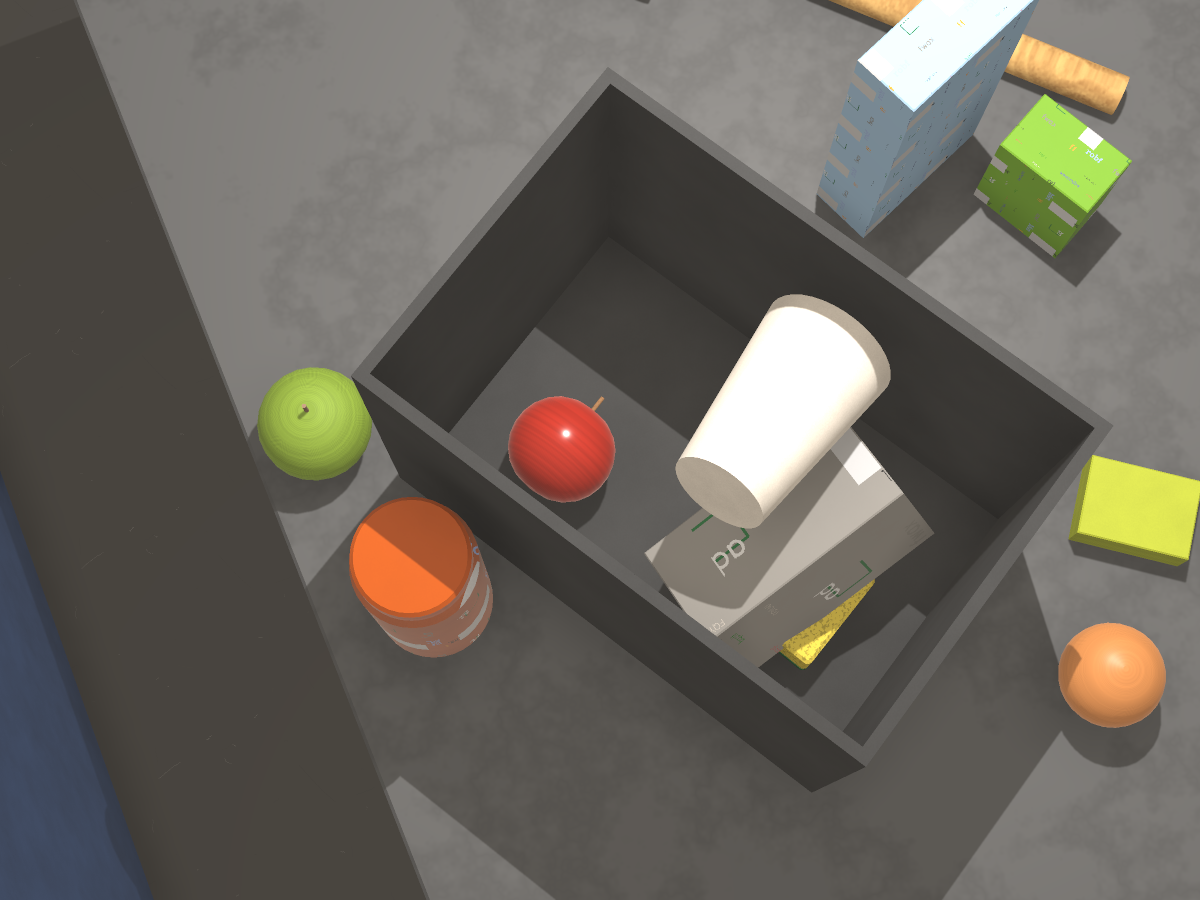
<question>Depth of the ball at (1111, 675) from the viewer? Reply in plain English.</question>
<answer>From where the picture was taken, the ball at (1111, 675) is about 99.8 centimeters away.</answer>
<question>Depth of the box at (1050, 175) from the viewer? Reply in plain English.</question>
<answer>The depth of the box at (1050, 175) is 104.4 centimeters.</answer>
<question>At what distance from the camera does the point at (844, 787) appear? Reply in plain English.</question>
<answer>The camera depth at the point at (844, 787) is 104.1 centimeters.</answer>
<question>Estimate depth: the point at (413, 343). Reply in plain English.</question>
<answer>The distance from the camera to the point at (413, 343) is 90.1 centimeters.</answer>
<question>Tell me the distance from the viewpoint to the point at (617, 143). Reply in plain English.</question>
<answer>Relative to the camera, the point at (617, 143) sits at a depth of 96.9 centimeters.</answer>
